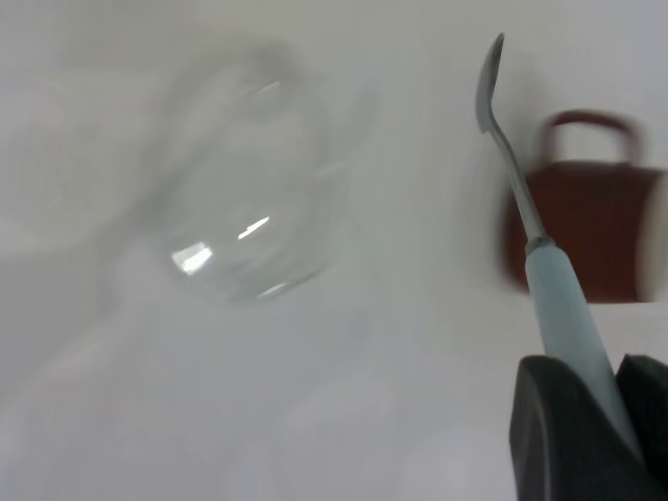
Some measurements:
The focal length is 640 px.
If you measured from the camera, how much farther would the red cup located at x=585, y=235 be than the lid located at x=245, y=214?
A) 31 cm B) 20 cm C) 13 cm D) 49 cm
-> C)
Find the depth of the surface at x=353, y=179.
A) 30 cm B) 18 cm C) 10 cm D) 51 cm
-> A)
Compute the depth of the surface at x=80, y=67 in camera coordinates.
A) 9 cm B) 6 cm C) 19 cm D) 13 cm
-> C)
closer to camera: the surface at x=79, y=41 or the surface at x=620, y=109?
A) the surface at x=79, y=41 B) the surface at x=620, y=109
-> A)
